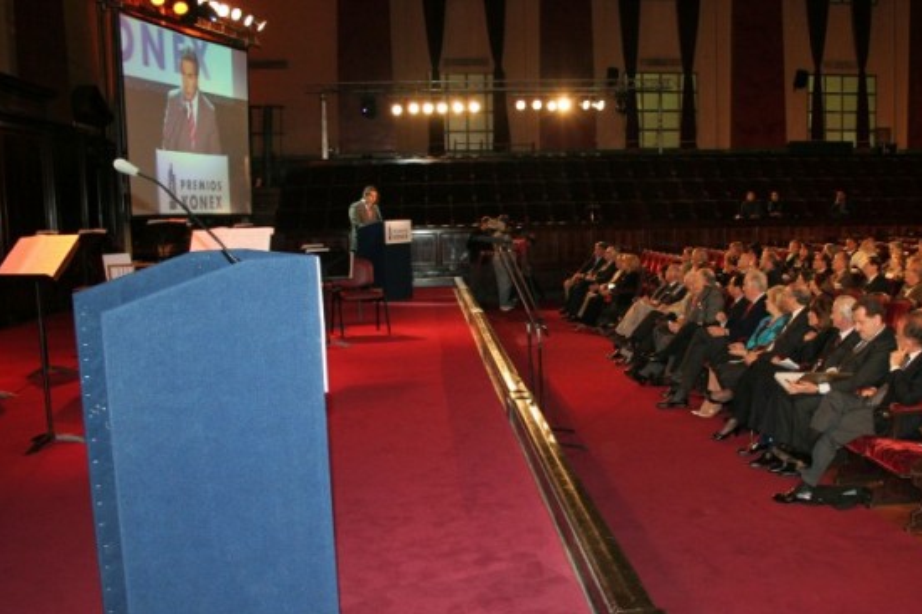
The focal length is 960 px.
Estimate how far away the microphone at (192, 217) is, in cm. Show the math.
Edges: (113, 159), (237, 259)
Actual span across the line of sight ≈ 32.3 cm
Span in the image = √((237 - 113)² + (259 - 159)²) = 159 px
Depth = focal length · actual span / span in the image = 960 · 32.3 / 159 = 195.0 cm
